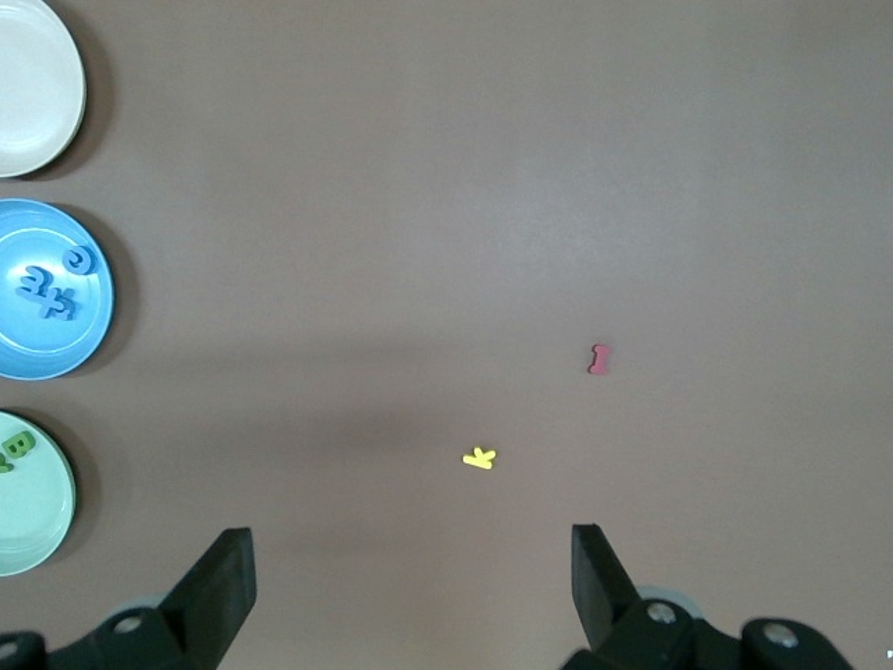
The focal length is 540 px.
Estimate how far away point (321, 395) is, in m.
0.613
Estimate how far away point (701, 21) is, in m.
0.555
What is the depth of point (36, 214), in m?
0.584
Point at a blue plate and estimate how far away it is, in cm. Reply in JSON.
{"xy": [57, 293], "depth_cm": 59.9}
